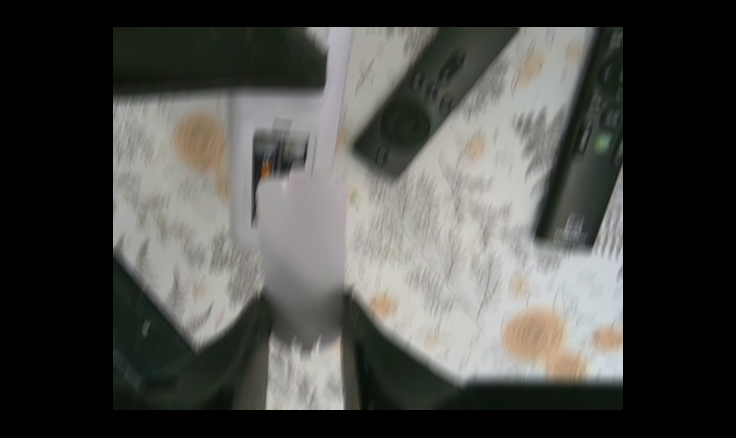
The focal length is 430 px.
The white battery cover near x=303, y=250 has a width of 2.7 cm.
